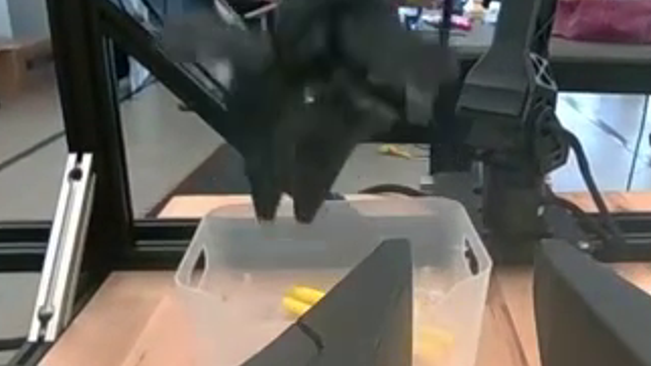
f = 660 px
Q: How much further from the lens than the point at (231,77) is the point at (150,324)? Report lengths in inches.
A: 6
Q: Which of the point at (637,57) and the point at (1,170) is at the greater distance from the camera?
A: point at (1,170)
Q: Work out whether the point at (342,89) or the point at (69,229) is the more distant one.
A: point at (69,229)
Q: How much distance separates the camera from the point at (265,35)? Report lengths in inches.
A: 14
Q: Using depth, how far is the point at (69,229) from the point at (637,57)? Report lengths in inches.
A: 28
